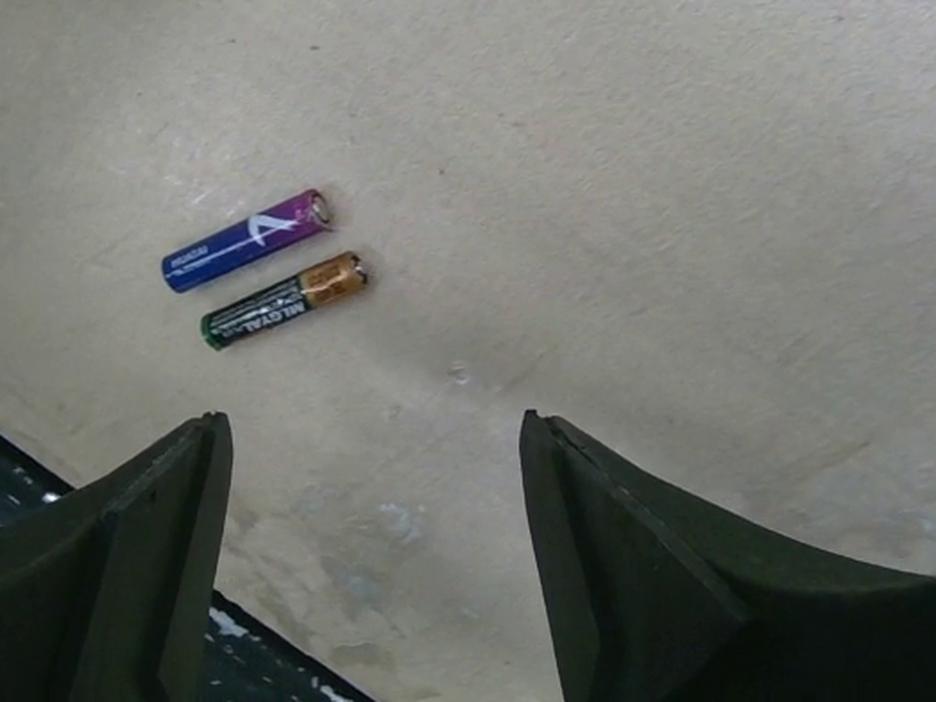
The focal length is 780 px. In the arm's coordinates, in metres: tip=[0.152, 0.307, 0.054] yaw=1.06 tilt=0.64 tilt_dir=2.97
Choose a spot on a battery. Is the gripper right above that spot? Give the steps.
Battery: at (331, 280)
Going straight down, the gripper lands at: (419, 354)
Offset right in the image: about -0.019 m
Offset up in the image: about 0.020 m
Image right, in the arm's axes = (cos(yaw), sin(yaw)) = (cos(1.06), sin(1.06)) = (0.489, 0.872)
Image up, in the arm's axes = (-sin(yaw), cos(yaw)) = (-0.872, 0.489)
Move = offset right * image right + offset up * image up = -0.019 * (0.489, 0.872) + 0.020 * (-0.872, 0.489) = (-0.027, -0.007) m
Goal = tip + move = (0.152, 0.307) + (-0.027, -0.007) = (0.125, 0.300) m
Distance to move = sqrt((-0.027)^2 + (-0.007)^2) = 0.028 m
Lined up (within 0.02 m)? 0.028 >= 0.02, so no
